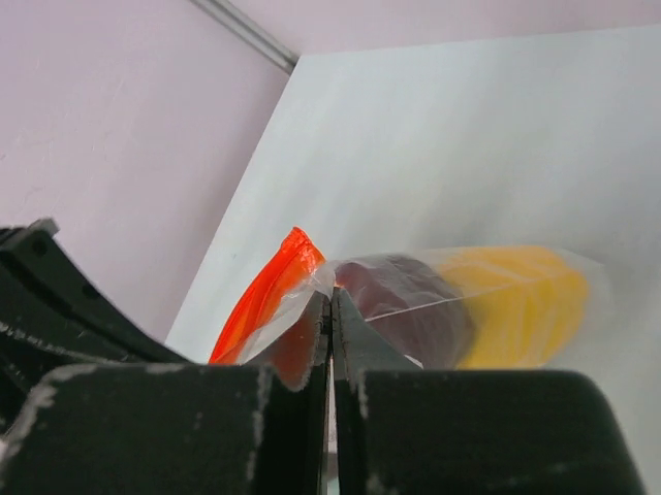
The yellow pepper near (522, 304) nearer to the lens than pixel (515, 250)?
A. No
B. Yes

B

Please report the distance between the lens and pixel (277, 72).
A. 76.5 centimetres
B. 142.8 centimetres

A

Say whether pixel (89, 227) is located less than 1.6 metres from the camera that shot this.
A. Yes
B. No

A

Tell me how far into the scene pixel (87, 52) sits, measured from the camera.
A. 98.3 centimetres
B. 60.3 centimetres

B

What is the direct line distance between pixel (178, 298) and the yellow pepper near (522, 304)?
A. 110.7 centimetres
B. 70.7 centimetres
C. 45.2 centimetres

B

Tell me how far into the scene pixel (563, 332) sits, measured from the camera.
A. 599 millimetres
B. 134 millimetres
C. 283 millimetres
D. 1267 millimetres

C

